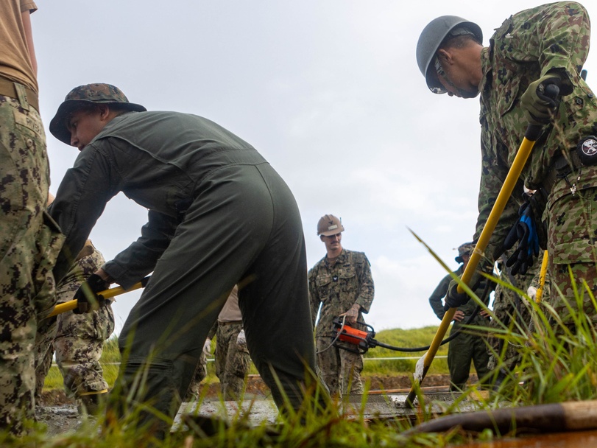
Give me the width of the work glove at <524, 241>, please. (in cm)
Approx. 12 cm.

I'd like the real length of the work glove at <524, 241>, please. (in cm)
Approx. 28 cm.

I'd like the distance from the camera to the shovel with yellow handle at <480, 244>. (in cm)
Approx. 303 cm.

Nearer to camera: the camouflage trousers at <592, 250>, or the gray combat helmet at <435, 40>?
The camouflage trousers.

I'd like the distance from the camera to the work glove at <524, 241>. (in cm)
Approx. 329 cm.

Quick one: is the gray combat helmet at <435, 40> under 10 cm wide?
Nope.

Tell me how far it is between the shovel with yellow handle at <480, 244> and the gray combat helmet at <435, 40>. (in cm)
Approx. 94 cm.

